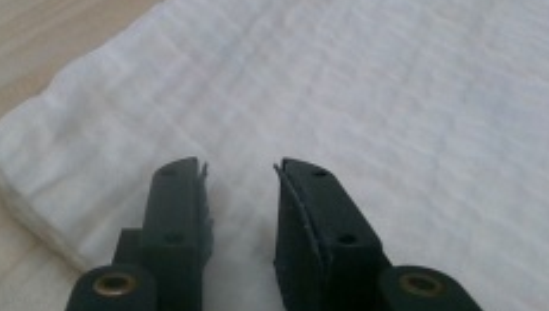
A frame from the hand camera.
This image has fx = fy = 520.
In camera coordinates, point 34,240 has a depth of 9.6 cm.
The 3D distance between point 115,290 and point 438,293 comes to 4.2 cm.
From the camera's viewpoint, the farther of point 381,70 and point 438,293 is point 381,70.
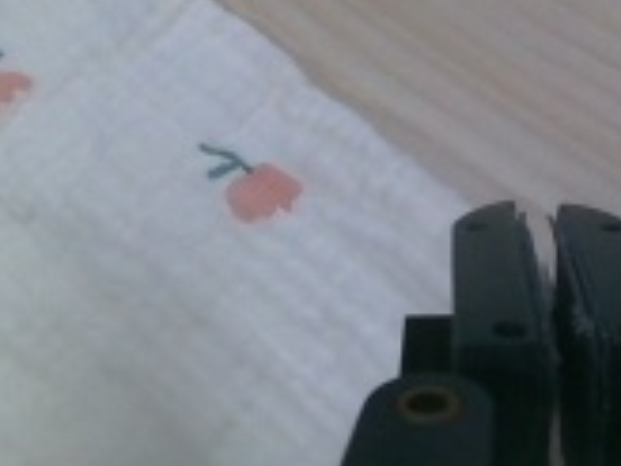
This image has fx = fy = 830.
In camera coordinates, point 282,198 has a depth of 16.4 cm.
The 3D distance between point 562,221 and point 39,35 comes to 16.2 cm.
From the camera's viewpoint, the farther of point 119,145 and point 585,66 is point 119,145.
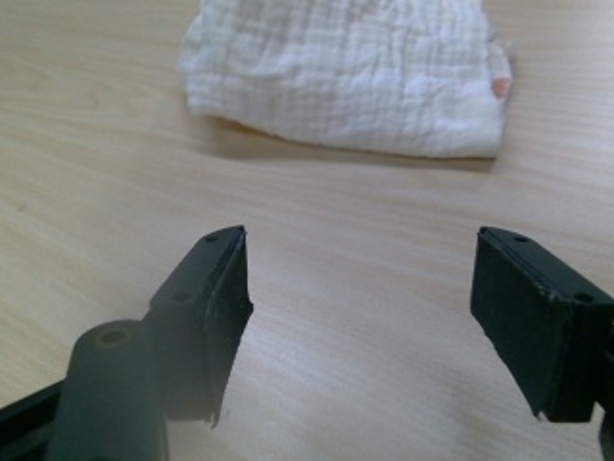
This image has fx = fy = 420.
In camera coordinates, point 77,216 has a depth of 21.9 cm.
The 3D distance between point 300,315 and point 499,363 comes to 7.0 cm.
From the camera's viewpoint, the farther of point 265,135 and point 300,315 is point 265,135.
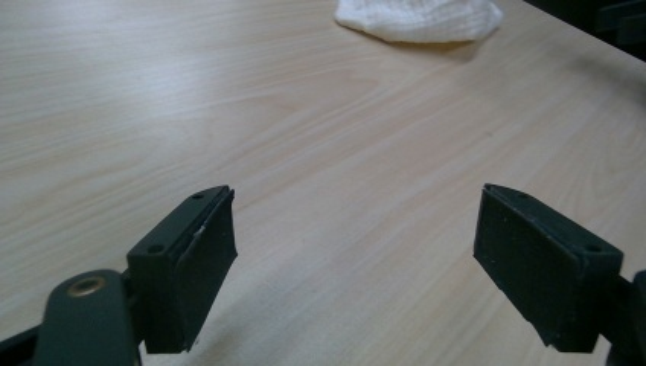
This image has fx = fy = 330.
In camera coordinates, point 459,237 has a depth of 18.2 cm.
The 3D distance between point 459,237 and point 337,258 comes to 7.2 cm.
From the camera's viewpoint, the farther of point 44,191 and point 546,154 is point 546,154.
